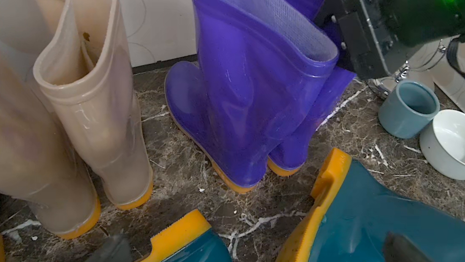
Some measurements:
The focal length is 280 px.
Prompt: how far left or right do the fingers have to go to be in line with the purple boot located at (240, 102)
Response: Left: 1.5 cm

Prompt: How far away from the viewer does the purple boot located at (240, 102) sit?
Response: 27.7 cm

